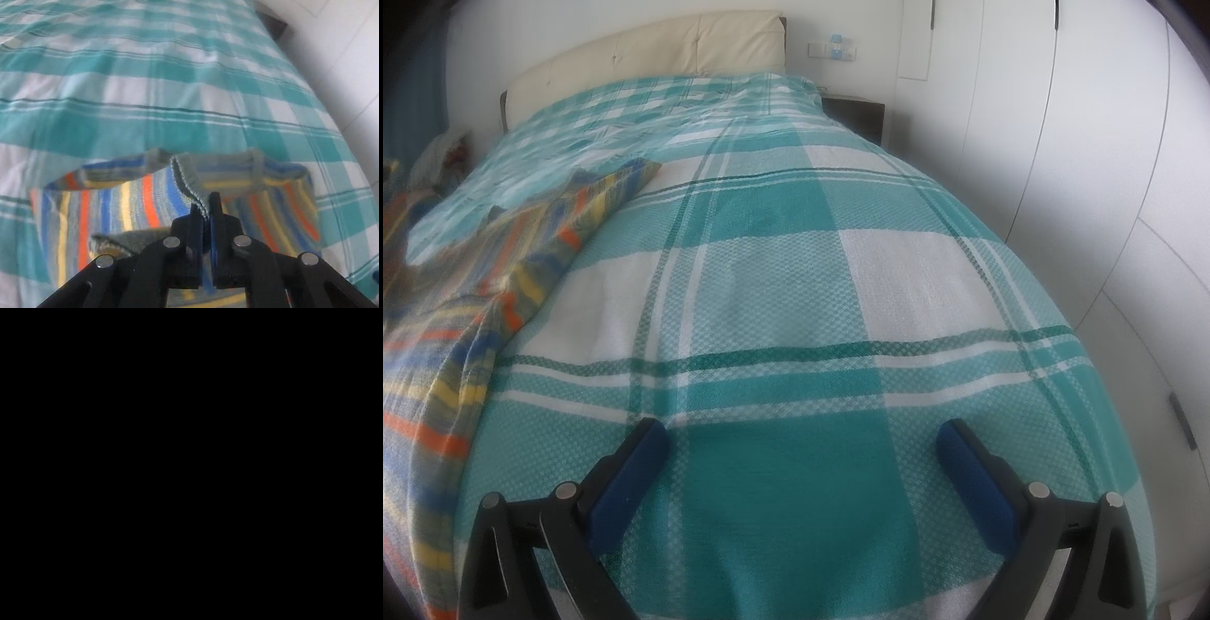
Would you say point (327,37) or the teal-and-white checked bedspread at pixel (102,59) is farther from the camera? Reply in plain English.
Point (327,37) sits farther back.

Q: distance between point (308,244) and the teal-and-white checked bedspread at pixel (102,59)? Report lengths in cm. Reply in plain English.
My estimate is 50.0cm.

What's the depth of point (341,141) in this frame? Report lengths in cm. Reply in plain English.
45.7cm.

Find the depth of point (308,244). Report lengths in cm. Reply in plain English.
The camera is 28.0cm from point (308,244).

